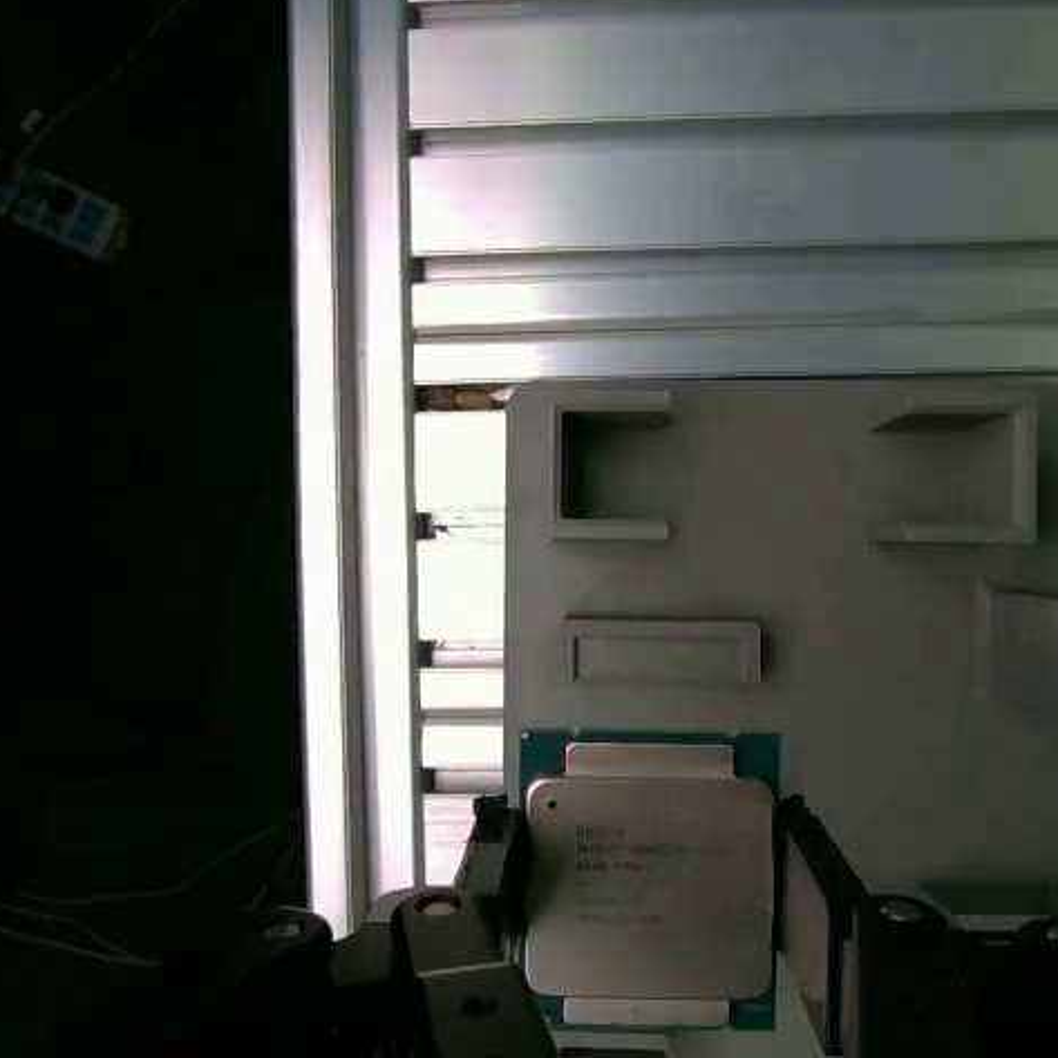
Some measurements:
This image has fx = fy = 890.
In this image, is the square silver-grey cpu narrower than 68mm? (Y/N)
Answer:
Y
